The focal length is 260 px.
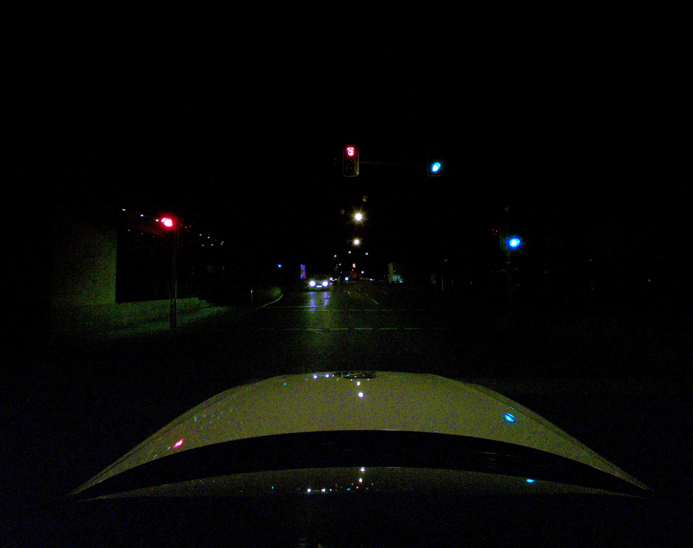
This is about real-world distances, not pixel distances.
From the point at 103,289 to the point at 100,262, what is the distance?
2.34 feet

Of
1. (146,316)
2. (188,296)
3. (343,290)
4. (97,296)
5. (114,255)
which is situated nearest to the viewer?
(97,296)

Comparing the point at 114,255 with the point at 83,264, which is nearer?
the point at 83,264

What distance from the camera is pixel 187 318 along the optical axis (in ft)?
29.6

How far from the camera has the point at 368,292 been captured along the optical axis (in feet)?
73.2

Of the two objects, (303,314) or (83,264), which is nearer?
(83,264)

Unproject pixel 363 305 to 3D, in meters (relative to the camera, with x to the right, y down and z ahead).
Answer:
(0.59, 1.64, 12.94)

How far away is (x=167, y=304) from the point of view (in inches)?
368

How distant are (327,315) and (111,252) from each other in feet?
22.2

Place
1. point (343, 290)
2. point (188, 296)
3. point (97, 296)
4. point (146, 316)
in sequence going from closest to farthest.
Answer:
1. point (97, 296)
2. point (146, 316)
3. point (188, 296)
4. point (343, 290)

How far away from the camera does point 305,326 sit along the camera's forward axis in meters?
7.68

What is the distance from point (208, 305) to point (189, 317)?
2576 mm

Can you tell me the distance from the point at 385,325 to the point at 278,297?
1055 centimetres

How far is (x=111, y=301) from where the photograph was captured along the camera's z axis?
23.6 feet

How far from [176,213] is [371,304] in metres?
9.16

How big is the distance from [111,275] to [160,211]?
219 centimetres

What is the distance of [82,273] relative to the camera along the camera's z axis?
6475 millimetres

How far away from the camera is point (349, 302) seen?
1452 centimetres

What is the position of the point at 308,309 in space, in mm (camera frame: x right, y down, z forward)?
(-1956, 1658, 11839)

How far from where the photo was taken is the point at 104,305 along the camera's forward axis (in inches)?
276

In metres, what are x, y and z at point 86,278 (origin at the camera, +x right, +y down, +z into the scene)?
(-6.69, 0.16, 6.55)

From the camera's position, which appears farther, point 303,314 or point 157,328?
point 303,314

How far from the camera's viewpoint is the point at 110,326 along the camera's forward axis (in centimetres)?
715
